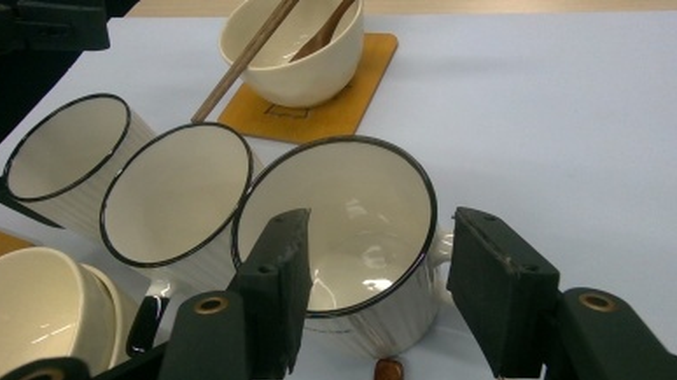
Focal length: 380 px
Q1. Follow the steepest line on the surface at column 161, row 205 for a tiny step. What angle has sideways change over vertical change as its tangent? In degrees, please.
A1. 2 deg

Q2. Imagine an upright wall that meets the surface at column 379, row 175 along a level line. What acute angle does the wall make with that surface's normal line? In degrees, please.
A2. 85 deg

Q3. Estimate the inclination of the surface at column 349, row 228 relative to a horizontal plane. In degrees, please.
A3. 84 deg

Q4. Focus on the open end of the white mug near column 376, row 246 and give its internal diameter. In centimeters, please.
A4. 8.3cm

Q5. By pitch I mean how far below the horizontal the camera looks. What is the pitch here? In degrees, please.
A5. 53 deg

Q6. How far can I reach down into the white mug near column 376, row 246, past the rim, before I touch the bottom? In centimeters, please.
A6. 9.1cm

